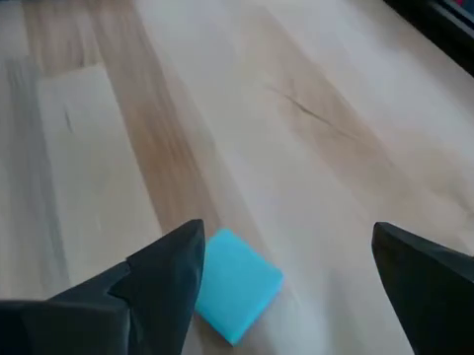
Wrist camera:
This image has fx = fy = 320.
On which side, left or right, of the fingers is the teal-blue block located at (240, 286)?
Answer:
left
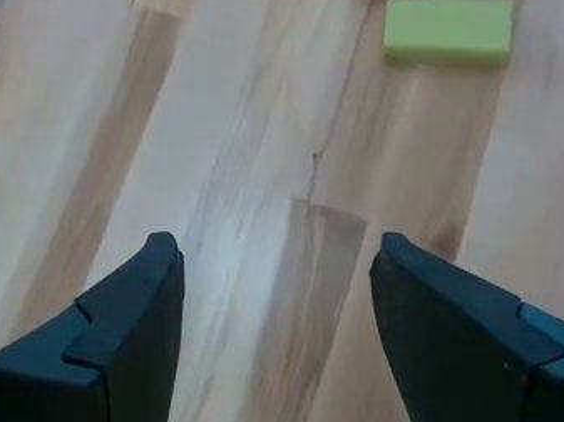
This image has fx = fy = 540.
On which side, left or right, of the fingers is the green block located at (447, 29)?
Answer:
right
